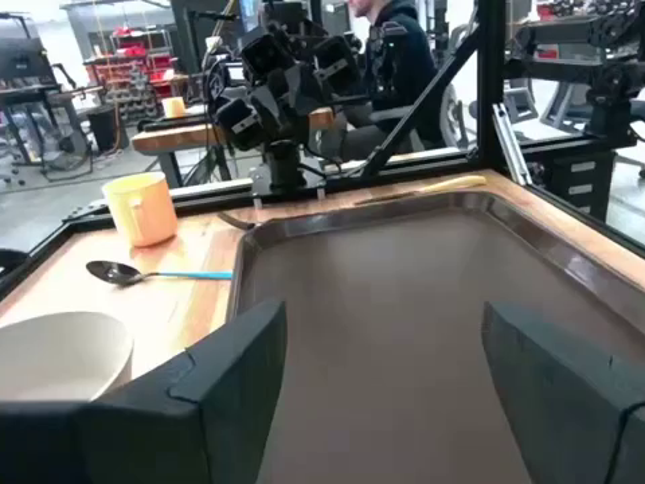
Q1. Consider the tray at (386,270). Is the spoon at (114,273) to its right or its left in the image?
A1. Left

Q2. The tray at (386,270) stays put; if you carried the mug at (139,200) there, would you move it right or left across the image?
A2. Right

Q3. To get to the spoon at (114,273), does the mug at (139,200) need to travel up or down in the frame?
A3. Down

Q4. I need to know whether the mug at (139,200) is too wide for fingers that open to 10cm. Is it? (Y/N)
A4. N

